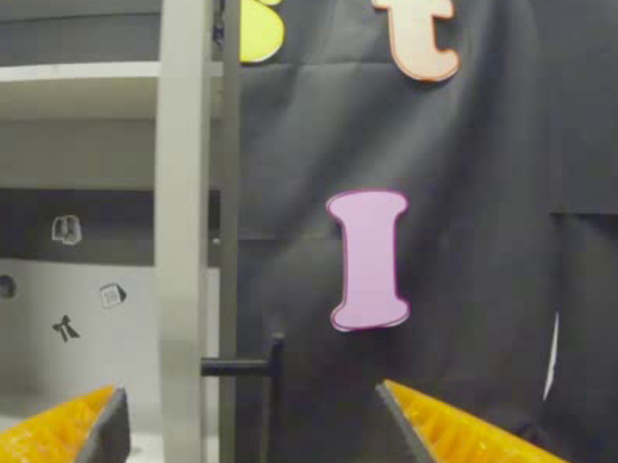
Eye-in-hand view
depth to the surface at x=220, y=445	16.7 inches
the surface at x=78, y=197 depth beyond the surface at x=172, y=69	21.9 inches
farther of the surface at x=219, y=329 and the surface at x=286, y=215	the surface at x=286, y=215
distance from camera to the surface at x=476, y=345	41.8 inches
